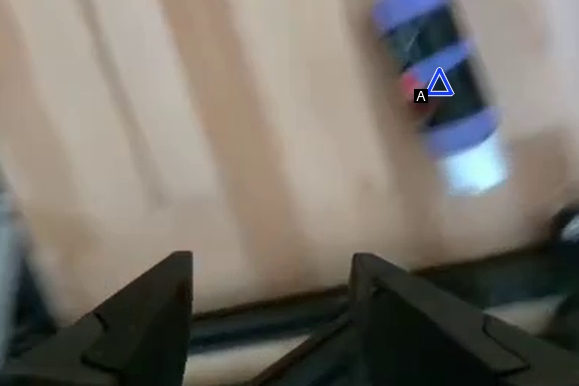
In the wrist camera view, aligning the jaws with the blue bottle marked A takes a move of 3 in to the right and 1 in up.
